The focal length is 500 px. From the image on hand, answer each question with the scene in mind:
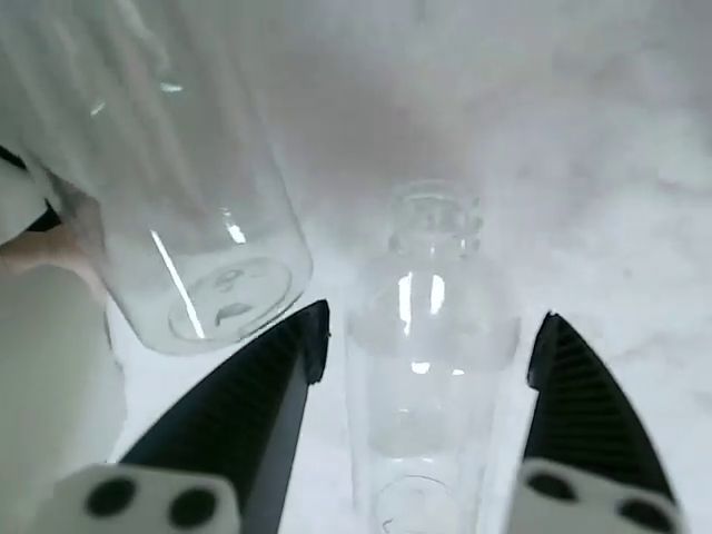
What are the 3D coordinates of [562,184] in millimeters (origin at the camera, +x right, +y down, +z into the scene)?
(59, -25, 151)

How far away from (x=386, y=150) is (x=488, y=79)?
0.033m

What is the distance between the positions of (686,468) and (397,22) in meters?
0.202

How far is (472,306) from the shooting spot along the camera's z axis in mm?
168

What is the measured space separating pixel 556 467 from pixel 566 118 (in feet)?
0.330

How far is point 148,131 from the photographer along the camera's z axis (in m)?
0.139

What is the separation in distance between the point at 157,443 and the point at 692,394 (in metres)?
0.187

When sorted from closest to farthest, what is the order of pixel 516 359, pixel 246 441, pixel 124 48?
pixel 246 441
pixel 124 48
pixel 516 359

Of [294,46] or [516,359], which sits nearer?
[294,46]

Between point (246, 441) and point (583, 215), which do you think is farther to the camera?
point (583, 215)

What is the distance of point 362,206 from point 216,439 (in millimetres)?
82

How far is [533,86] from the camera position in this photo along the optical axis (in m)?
0.138

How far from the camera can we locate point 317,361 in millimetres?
130

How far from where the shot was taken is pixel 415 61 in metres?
0.133

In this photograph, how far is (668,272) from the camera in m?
0.165

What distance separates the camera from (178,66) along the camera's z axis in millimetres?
132

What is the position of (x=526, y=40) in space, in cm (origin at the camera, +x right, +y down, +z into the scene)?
(4.2, -6.0, 13.2)

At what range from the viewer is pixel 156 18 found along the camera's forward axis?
12.7 cm

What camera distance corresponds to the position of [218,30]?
128 mm

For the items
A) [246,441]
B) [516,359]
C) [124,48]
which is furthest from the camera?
[516,359]

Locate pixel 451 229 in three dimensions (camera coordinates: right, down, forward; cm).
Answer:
(2.6, -1.2, 15.5)

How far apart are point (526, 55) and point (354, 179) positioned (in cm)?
5.7
